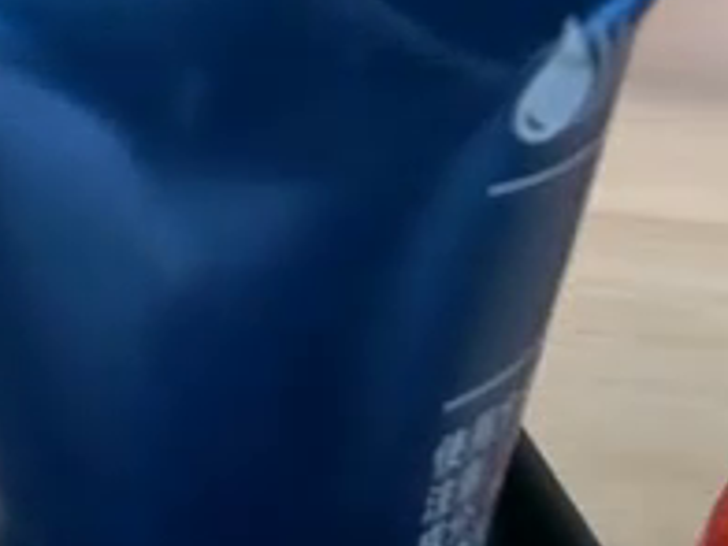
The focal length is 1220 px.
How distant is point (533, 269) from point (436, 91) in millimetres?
11

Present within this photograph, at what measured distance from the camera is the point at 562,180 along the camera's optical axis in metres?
0.05

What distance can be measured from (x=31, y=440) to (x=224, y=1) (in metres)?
0.02

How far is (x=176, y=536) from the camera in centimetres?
5.8

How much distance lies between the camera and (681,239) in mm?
403

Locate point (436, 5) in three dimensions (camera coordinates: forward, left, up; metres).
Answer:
(0.047, -0.002, 0.010)

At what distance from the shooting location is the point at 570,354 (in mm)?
352

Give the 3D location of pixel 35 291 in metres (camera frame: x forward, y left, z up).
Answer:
(0.051, 0.014, -0.001)

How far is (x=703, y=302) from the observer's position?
378 mm

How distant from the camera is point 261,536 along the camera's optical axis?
58 millimetres

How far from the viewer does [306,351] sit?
5.3 cm

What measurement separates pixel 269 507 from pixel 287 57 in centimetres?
2.2

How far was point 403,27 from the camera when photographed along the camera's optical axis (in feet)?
0.15

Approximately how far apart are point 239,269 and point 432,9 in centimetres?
1.3

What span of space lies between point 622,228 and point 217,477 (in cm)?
36.1

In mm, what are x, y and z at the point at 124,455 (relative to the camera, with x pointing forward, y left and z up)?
(55, 11, -8)

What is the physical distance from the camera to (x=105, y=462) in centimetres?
5.6
